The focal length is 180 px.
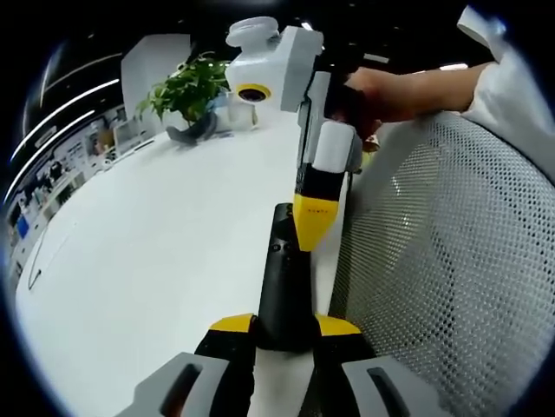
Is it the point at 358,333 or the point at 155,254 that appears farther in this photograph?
the point at 155,254

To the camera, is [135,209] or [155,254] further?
[135,209]

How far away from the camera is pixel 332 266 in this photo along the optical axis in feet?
0.52

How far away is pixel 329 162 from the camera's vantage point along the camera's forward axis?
0.337 ft

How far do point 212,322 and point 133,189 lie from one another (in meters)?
0.36

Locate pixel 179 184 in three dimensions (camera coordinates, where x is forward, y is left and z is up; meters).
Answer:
(0.290, 0.198, 0.069)

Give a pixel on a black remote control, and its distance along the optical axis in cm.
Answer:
(279, 277), 13.3 cm

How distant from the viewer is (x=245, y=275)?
0.15 metres

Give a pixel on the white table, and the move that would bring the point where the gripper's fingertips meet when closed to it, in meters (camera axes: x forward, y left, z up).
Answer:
[156,243], offset (0.059, 0.158, 0.024)

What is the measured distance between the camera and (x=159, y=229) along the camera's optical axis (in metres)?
0.20

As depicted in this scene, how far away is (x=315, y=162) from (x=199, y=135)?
1.849 ft

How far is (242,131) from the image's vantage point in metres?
0.54

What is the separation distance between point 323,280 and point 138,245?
22.8 cm

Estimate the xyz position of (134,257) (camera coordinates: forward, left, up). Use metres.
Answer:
(0.166, 0.188, -0.043)

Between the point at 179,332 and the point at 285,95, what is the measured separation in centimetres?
20.7

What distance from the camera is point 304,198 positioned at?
0.12 m

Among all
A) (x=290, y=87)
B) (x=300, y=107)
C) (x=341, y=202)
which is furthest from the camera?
(x=341, y=202)

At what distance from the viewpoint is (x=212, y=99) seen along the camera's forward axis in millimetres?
487

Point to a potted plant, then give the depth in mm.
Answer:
[187, 87], 411 mm

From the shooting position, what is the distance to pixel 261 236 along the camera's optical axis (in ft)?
0.62
